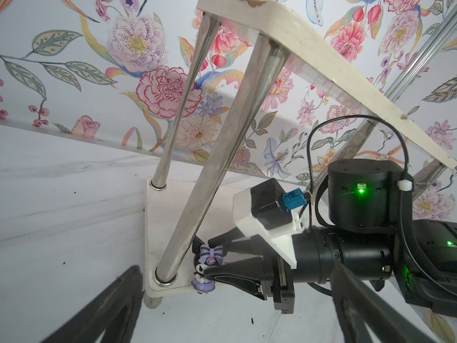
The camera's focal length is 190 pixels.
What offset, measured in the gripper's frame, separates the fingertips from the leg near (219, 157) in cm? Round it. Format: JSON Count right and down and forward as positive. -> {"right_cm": -1, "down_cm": -2, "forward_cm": 9}
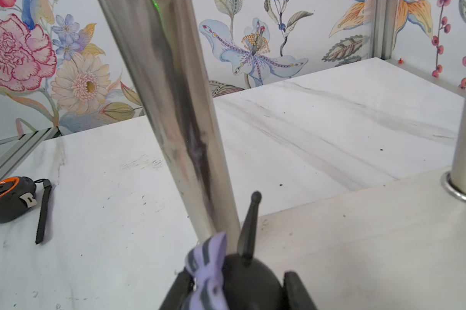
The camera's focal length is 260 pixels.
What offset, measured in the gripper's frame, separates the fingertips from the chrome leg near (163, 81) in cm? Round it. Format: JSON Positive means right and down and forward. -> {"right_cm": -2, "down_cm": -6, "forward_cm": 3}
